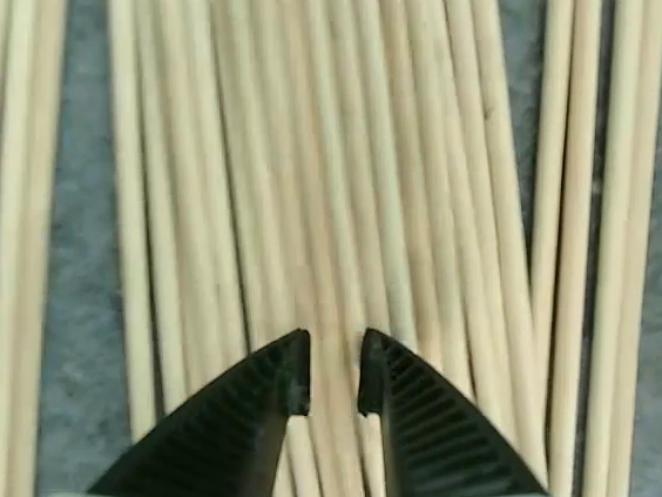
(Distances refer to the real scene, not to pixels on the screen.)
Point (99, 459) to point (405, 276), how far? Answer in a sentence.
My estimate is 3.5 in.
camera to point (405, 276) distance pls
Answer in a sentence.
Point (405, 276) sits about 5.0 in away.
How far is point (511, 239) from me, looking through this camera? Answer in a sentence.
The depth is 4.9 in.
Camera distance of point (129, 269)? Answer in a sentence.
Its depth is about 4.9 in.
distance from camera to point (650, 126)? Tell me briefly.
Roughly 4.8 in from the viewpoint.
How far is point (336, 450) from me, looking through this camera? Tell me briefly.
Roughly 5.2 in from the viewpoint.
